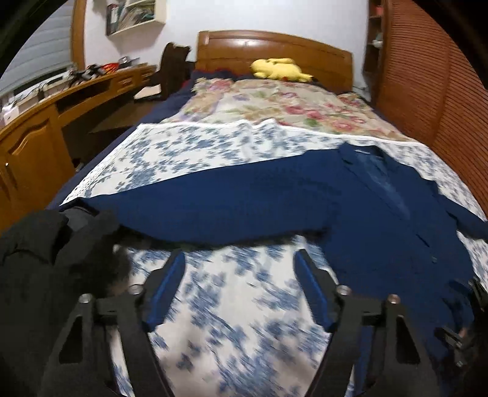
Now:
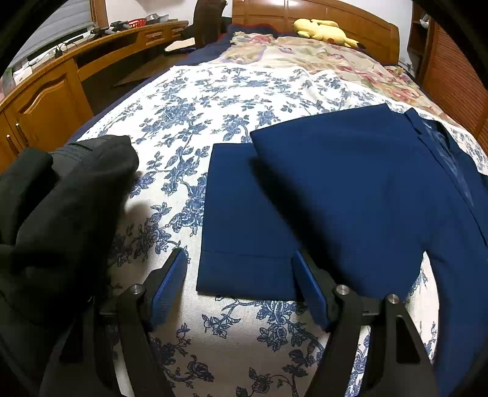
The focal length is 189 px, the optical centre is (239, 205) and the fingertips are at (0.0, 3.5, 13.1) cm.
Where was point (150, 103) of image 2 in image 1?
[122, 165]
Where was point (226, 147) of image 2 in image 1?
[174, 206]
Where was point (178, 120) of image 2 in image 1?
[143, 184]
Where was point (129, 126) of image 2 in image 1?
[108, 188]
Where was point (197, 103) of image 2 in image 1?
[157, 168]
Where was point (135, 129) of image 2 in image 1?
[112, 191]
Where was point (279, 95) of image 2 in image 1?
[218, 157]
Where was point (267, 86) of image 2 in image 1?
[212, 146]
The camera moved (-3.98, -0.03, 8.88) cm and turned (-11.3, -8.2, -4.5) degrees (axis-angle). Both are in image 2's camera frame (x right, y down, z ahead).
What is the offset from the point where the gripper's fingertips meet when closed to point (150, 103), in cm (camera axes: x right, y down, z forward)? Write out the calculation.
Match in image 1: (122, 165)
Lens distortion: too large to triangulate
Depth by eye ≈ 24.1 cm
Right of the camera ≈ -14.0 cm
Down from the camera ≈ -16.2 cm
Offset = (right, down, depth) − fingertips = (-14.0, -16.2, 24.1) − (0.0, 3.5, 13.1) = (-14.0, -19.7, 11.0) cm
Between the fingers? no
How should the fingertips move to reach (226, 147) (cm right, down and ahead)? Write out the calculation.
Match in image 1: (174, 206)
Lens distortion: too large to triangulate
Depth by eye ≈ 16.3 cm
Right of the camera ≈ -1.1 cm
Down from the camera ≈ -5.2 cm
Offset = (right, down, depth) − fingertips = (-1.1, -5.2, 16.3) − (0.0, 3.5, 13.1) = (-1.1, -8.7, 3.2) cm
Between the fingers? no
